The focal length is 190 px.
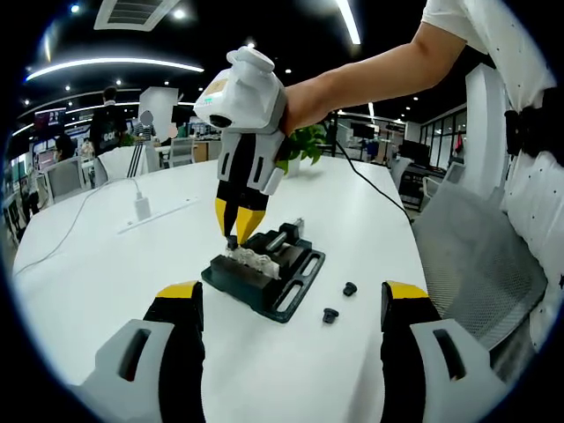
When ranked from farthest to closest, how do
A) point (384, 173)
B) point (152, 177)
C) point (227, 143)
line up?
point (384, 173) > point (152, 177) > point (227, 143)

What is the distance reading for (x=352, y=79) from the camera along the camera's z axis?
17.1 centimetres

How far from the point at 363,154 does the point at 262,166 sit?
4.69 metres

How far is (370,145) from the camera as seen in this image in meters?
4.19

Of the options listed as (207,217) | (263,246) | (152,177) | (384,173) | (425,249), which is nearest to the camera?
(263,246)

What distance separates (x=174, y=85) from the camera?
377.3cm

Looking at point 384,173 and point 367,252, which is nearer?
point 367,252

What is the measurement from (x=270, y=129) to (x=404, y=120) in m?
7.20

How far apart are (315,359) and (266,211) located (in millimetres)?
390

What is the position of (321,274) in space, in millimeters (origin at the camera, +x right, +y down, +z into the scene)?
(51, 107, 274)

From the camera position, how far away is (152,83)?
10.484ft

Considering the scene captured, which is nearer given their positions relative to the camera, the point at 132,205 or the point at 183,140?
the point at 132,205

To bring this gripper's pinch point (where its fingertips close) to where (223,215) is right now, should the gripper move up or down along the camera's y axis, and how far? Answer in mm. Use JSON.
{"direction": "up", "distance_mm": 47}

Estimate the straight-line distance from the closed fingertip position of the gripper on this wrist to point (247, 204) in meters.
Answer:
0.11

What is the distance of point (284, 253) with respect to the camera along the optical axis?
0.27 m

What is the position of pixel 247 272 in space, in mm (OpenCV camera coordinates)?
(-47, 77, 200)

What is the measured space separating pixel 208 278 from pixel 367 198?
613 mm

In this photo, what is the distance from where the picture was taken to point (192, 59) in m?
2.71

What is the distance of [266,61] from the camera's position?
0.12m

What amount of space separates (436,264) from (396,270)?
0.287ft

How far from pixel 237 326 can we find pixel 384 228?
1.345ft

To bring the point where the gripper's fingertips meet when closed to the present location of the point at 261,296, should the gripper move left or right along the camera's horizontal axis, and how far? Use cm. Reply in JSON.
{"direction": "left", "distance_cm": 3.3}

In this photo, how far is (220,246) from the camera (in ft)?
1.06

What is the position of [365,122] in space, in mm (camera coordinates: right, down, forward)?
(2557, -2787, 5394)

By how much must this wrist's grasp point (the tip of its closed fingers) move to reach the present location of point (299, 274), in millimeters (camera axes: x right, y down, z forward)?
(12, 40, 139)

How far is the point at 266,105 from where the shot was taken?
0.15 meters

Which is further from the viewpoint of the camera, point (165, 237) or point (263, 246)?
point (165, 237)
